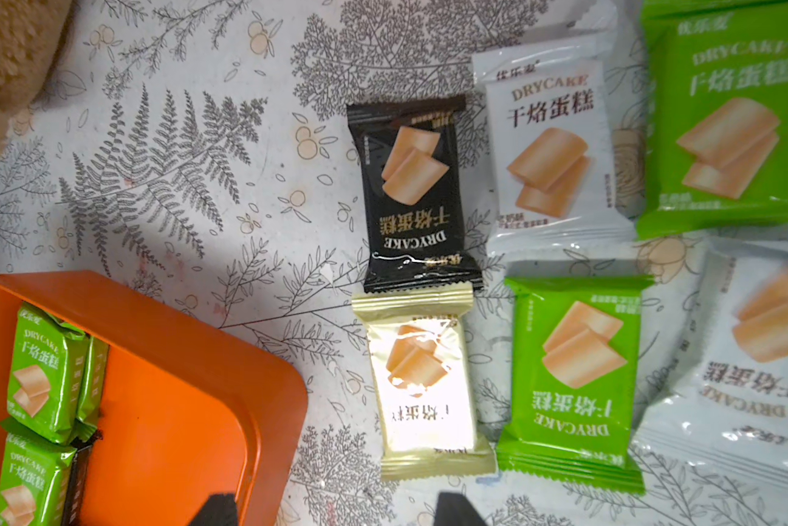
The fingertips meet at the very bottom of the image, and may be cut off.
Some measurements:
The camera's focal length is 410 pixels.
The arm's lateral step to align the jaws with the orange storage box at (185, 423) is 9.3 centimetres left.
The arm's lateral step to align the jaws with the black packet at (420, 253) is 3.6 centimetres right.
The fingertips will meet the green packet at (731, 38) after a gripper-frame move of 13.8 centimetres right, 9.6 centimetres up and 10.2 centimetres forward.
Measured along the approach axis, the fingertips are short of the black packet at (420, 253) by 10.6 centimetres.
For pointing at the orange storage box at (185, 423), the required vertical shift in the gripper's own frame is down.
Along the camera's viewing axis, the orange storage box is 24.8 centimetres out.
